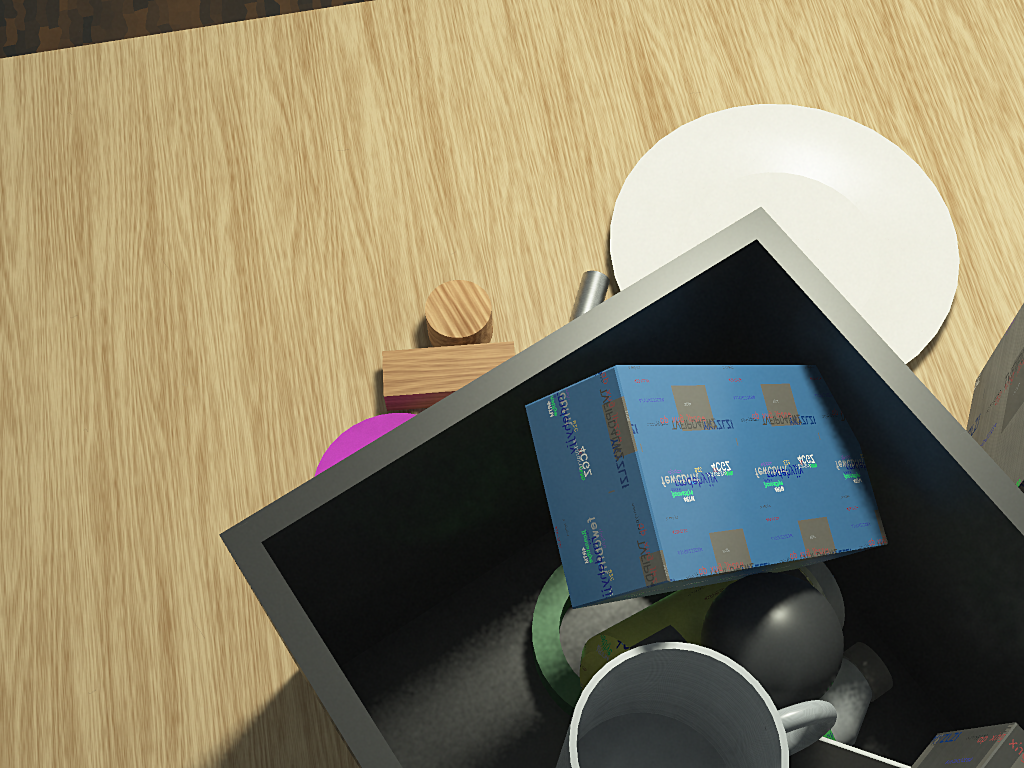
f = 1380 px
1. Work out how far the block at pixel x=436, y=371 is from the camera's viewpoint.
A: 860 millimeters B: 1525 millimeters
A
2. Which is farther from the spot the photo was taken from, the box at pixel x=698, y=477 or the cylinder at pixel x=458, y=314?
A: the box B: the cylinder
B
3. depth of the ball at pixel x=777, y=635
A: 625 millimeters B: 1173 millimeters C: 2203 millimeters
A
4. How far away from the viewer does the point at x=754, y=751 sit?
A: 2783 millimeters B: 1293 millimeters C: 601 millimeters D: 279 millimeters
C
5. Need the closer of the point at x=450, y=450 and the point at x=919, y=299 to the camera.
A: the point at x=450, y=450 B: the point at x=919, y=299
A
